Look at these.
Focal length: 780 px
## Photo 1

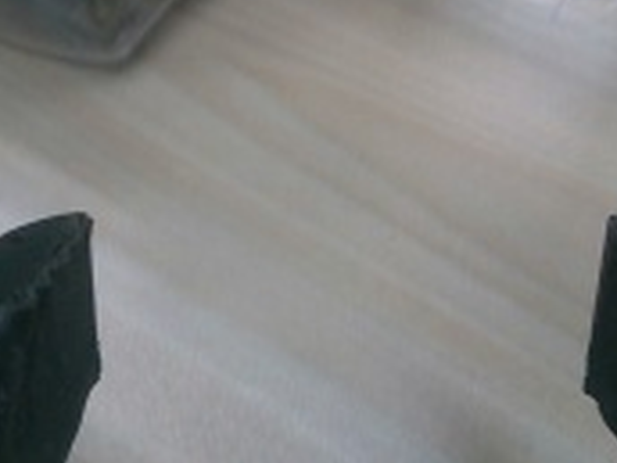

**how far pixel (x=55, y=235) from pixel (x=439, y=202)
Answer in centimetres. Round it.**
8 centimeters

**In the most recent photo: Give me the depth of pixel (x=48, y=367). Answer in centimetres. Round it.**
8 centimeters

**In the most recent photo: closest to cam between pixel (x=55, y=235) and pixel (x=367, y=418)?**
pixel (x=55, y=235)

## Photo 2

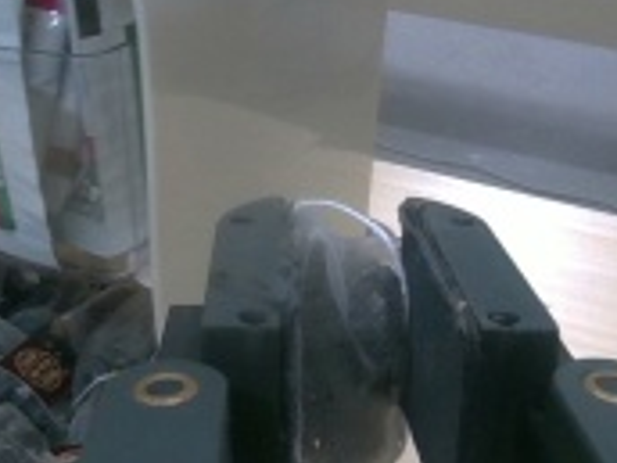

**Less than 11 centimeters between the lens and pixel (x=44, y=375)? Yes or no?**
no

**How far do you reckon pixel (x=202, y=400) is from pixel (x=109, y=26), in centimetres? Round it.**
11 centimeters

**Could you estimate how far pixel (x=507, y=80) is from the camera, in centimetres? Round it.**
198 centimeters

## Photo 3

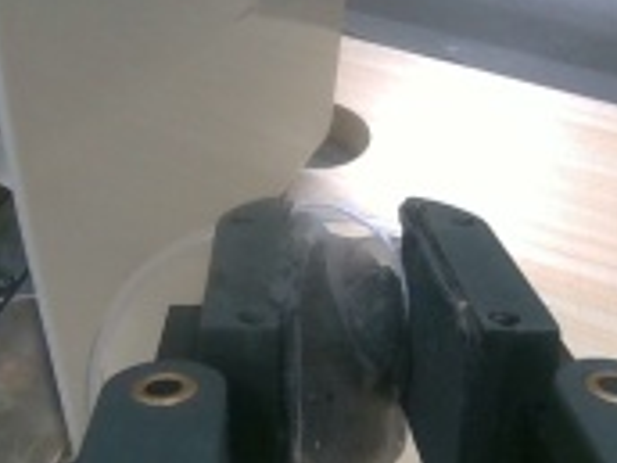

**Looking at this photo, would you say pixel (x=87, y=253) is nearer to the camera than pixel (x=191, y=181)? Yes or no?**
yes

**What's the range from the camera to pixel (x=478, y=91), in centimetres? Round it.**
35 centimeters

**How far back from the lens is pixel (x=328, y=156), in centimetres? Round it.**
31 centimeters

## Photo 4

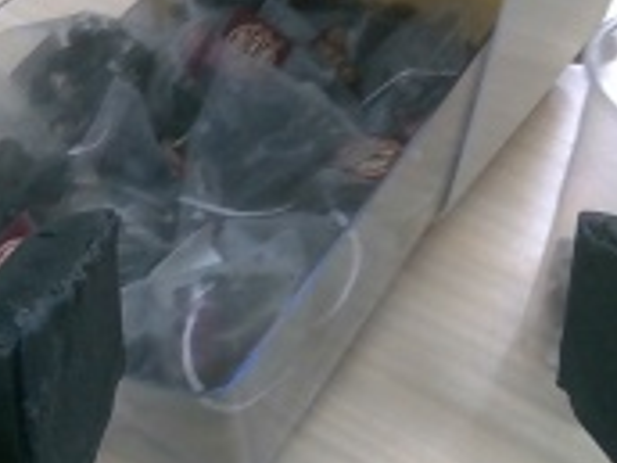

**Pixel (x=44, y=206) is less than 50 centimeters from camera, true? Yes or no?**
yes

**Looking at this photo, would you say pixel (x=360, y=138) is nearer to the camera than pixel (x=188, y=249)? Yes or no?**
no

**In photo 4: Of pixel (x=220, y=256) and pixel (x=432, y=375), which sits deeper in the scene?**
pixel (x=432, y=375)

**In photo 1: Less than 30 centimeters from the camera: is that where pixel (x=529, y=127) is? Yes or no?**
yes

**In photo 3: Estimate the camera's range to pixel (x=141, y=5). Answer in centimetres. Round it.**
14 centimeters

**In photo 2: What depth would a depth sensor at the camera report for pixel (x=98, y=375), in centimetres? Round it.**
22 centimeters

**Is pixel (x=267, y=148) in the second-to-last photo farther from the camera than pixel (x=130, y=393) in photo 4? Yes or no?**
yes

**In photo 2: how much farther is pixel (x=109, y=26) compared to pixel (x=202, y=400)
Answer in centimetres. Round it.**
9 centimeters

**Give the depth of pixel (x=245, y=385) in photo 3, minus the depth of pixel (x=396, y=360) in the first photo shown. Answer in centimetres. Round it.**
-5 centimeters

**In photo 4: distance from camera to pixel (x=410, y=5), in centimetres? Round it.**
23 centimeters

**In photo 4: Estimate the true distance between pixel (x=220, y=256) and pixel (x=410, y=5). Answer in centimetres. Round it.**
10 centimeters

